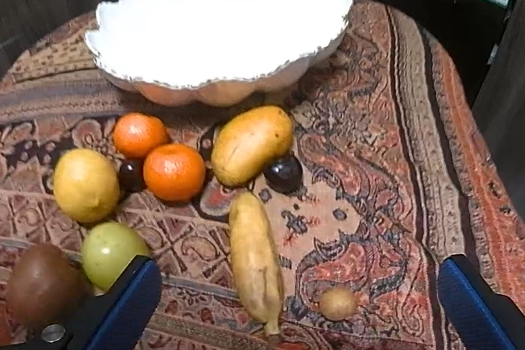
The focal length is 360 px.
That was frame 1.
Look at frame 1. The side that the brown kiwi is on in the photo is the left.
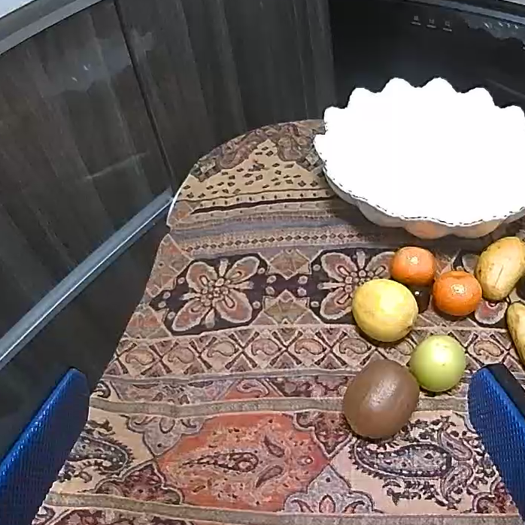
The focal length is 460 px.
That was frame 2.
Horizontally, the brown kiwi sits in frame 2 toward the right.
